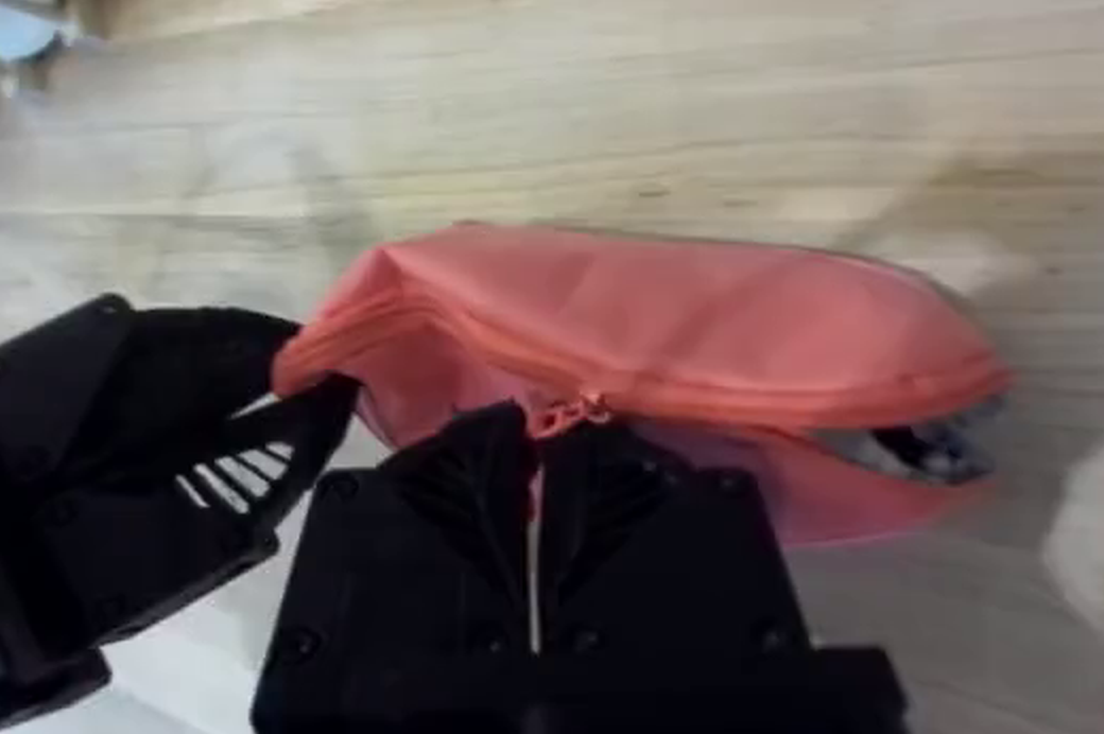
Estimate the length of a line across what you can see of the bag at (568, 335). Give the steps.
Real span ~ 18.6 cm
Edge pixels: (340, 279), (966, 435)
Apparent span = sqrt((966 - 340)**2 + (435 - 279)**2) = 645 px
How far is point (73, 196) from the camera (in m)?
0.454
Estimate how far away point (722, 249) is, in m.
0.220
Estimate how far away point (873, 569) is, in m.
0.241
